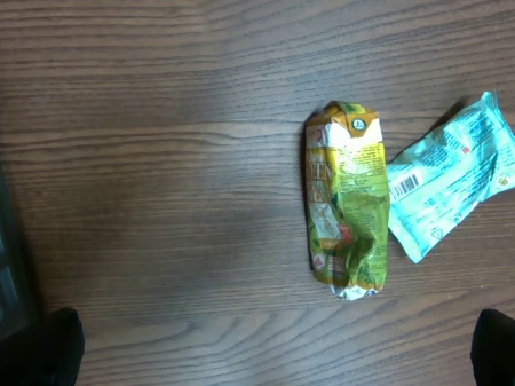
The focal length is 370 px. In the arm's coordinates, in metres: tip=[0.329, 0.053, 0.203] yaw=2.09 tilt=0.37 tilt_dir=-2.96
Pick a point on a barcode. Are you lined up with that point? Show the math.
Barcode: at (409, 184)
Spot straight below the gripper: (237, 211)
Offset right in the image ≈ 0.134 m
Offset up in the image ≈ 0.023 m
Image right, in the arm's axes = (cos(yaw), sin(yaw)) = (cos(2.09), sin(2.09)) = (-0.496, 0.868)
Image up, in the arm's axes = (-sin(yaw), cos(yaw)) = (-0.868, -0.496)
Move = offset right * image right + offset up * image up = 0.134 * (-0.496, 0.868) + 0.023 * (-0.868, -0.496) = (-0.086, 0.105) m
Goal = tip + move = (0.329, 0.053) + (-0.086, 0.105) = (0.243, 0.158) m
Length of the move = sqrt((-0.086)^2 + 0.105^2) = 0.136 m
Lined up (within 0.02 m)? 0.136 >= 0.02, so no
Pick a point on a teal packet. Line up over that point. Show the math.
Teal packet: at (465, 164)
Spot straight below the gripper: (237, 211)
Offset right in the image ≈ 0.179 m
Offset up in the image ≈ 0.039 m
Image right, in the arm's axes = (cos(yaw), sin(yaw)) = (cos(2.09), sin(2.09)) = (-0.496, 0.868)
Image up, in the arm's axes = (-sin(yaw), cos(yaw)) = (-0.868, -0.496)
Move = offset right * image right + offset up * image up = 0.179 * (-0.496, 0.868) + 0.039 * (-0.868, -0.496) = (-0.123, 0.136) m
Goal = tip + move = (0.329, 0.053) + (-0.123, 0.136) = (0.206, 0.189) m
Length of the move = sqrt((-0.123)^2 + 0.136^2) = 0.183 m
Already lined up (within 0.02 m)? 0.183 >= 0.02, so no
